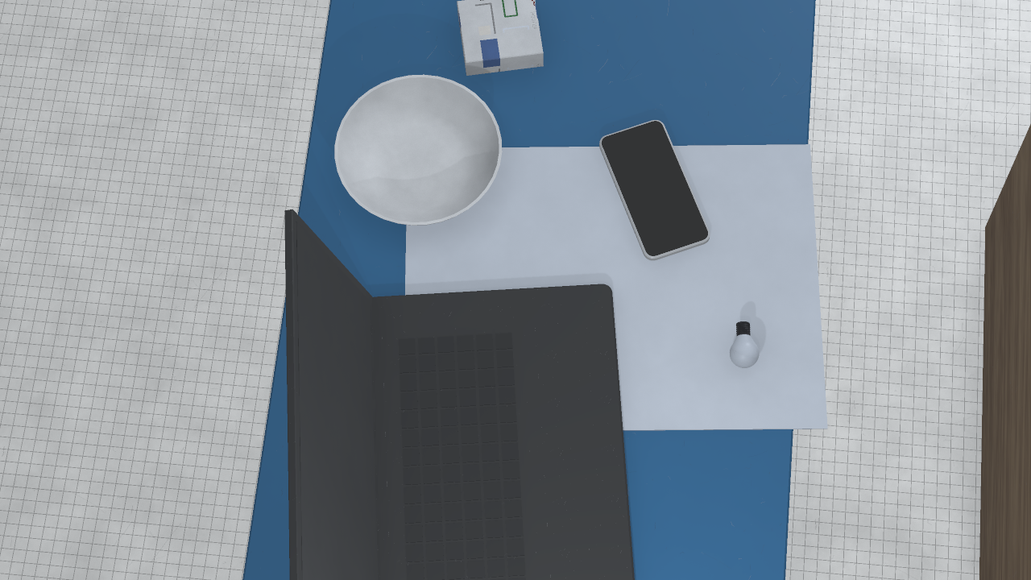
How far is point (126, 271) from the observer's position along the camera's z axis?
3.038 m

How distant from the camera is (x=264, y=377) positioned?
2.973 metres

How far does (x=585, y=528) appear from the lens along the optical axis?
2046 mm

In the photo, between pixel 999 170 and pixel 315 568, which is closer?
pixel 315 568

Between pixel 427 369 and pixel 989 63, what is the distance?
4.436ft

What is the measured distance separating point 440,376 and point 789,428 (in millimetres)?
341

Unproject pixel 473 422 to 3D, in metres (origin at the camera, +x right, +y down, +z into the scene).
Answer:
(-0.041, 0.128, 2.087)

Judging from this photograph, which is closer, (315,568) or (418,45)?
(315,568)

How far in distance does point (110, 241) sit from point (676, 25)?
1.101m

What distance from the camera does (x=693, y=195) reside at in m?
2.183

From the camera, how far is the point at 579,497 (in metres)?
2.058

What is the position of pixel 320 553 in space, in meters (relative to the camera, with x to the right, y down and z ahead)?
(-0.169, 0.228, 1.874)

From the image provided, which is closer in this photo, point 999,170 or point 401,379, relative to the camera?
point 401,379

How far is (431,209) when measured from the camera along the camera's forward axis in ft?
7.152

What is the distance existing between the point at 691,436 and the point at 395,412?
28.7cm

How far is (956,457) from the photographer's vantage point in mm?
2911

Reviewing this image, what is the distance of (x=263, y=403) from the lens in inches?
116.46
